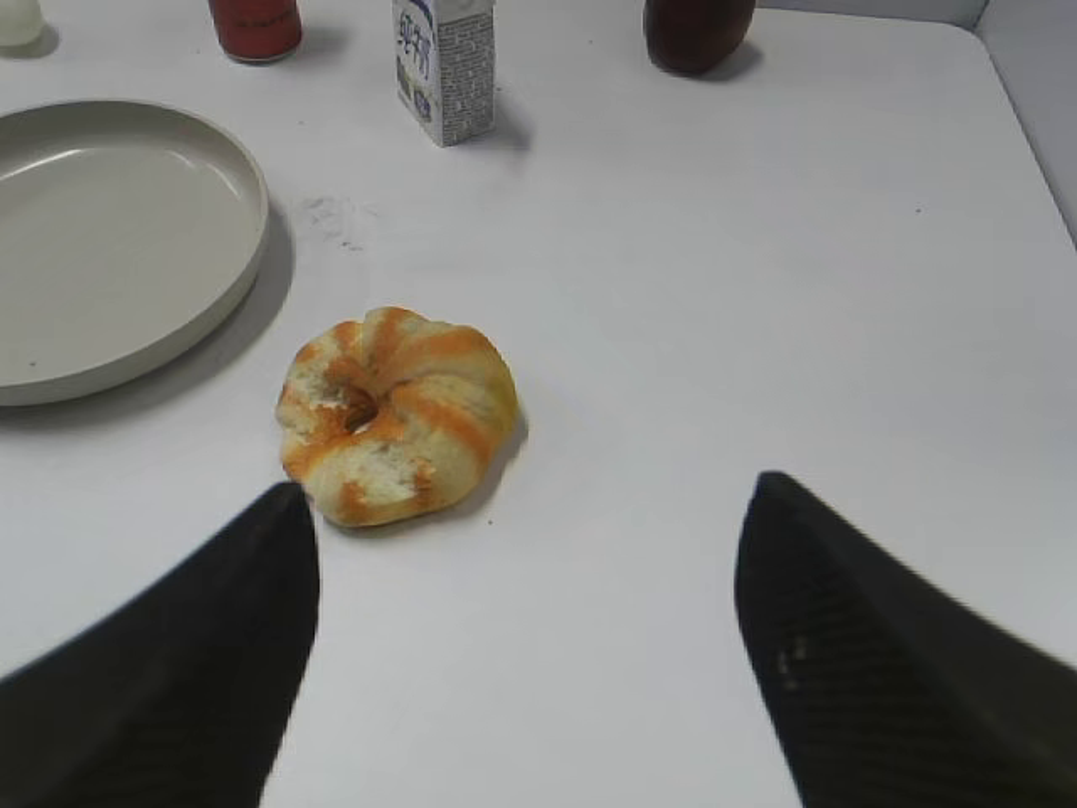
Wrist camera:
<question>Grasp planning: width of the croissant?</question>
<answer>Something like 0.104 m.</answer>
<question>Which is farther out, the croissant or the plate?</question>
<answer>The plate is further.</answer>
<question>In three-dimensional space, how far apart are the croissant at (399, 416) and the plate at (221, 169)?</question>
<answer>I get 0.226 m.</answer>
